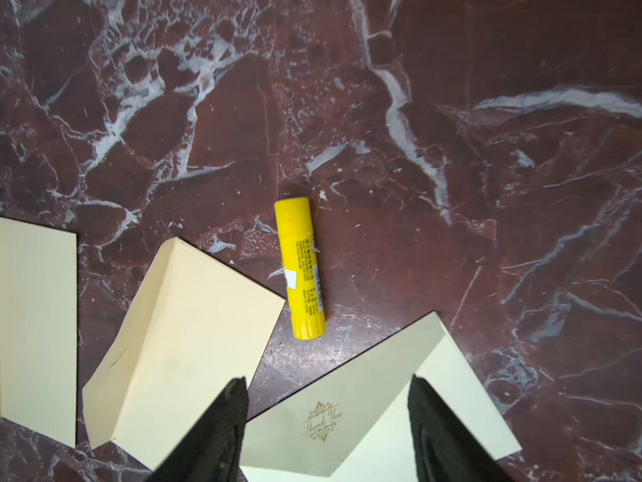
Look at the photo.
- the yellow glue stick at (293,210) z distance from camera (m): 0.19
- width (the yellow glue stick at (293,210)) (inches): 1
